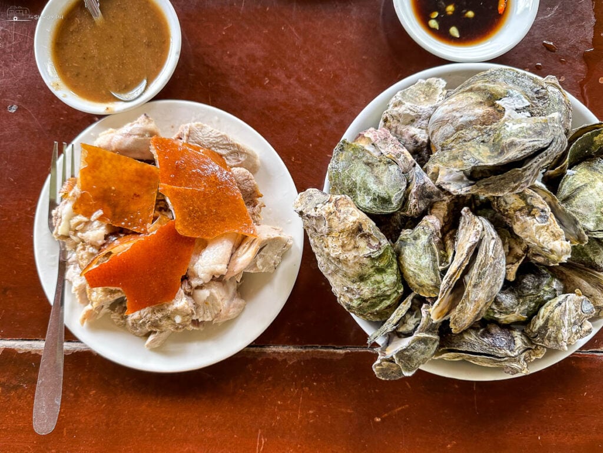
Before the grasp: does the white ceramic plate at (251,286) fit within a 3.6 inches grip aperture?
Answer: No.
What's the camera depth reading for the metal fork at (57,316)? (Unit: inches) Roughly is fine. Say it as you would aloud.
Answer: Nineteen inches.
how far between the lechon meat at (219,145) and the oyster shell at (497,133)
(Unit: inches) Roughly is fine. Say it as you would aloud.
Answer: Seven inches.
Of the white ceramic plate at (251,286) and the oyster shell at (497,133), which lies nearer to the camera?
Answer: The oyster shell.
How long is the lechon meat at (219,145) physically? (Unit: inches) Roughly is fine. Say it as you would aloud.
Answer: Two inches.
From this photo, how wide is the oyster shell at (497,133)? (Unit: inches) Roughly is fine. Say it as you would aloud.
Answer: Three inches.
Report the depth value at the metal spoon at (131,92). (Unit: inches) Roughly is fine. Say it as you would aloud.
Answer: Nineteen inches.
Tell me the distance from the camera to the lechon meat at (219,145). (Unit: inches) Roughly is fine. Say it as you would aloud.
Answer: Nineteen inches.
